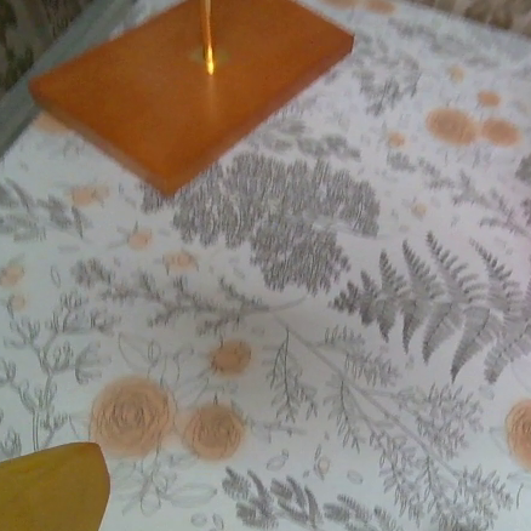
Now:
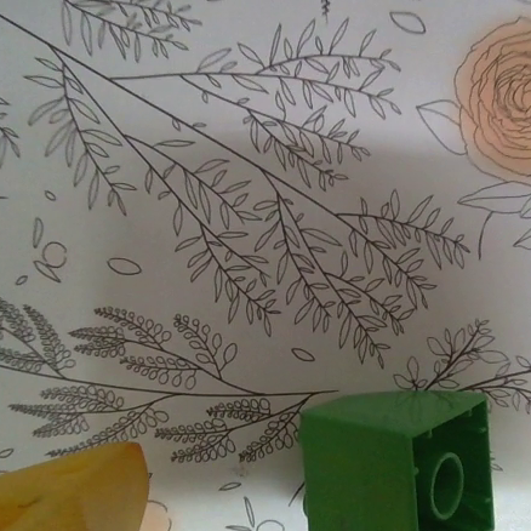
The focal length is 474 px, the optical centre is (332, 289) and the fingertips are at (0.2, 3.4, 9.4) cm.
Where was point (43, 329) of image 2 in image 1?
[310, 500]
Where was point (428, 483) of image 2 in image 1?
out of view
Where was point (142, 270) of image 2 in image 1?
[362, 481]
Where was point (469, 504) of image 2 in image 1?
out of view
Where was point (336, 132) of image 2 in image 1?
[454, 434]
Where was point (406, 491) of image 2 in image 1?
out of view
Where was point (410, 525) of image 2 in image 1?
out of view
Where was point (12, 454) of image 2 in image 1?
out of view
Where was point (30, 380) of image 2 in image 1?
[300, 527]
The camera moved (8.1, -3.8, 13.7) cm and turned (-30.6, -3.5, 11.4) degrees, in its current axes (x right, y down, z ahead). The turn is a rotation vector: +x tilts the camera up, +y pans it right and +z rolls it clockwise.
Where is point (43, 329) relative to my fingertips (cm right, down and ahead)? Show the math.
Same point in image 1: (310, 500)
Lens distortion: small
Corrected for the turn = (310, 500) rotated by (30.6, 3.5, -11.4) degrees = (354, 233)
Disparity in x = 354 - 43 = 311 px
Pixels from centre = 354 - 332 = 22 px
Depth = (focal length * move right - pixels from centre * move ahead) / disparity = (474 * 8.1 - 22 * 13.7) / 311 = (3839.4 - 301.4) / 311 = 3538 / 311 = 11.4 cm
Right of the camera: about -7.1 cm
Down from the camera: about 1.0 cm
From the fingertips = (right, down, depth) - fingertips = (-7.1, 1.0, 11.4) - (0.2, 3.4, 9.4) = (-7.3, -2.4, 2.0) cm
Would the fingertips close on that exact spot? no
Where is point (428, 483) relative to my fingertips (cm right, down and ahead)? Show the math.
Same point in image 1: out of view, so can't triangulate
Depth: about 9.1 cm
Right of the camera = (x - centre x) * depth / focal length = (428 - 332) * 9.1 / 474 = 1.8 cm
Down from the camera = (y - centre y) * depth / focal length = (483 - 289) * 9.1 / 474 = 3.7 cm
From the fingertips = (right, down, depth) - fingertips = (1.8, 3.7, 9.1) - (0.2, 3.4, 9.4) = (1.6, 0.3, -0.3) cm
Would the fingertips close on that exact spot? yes
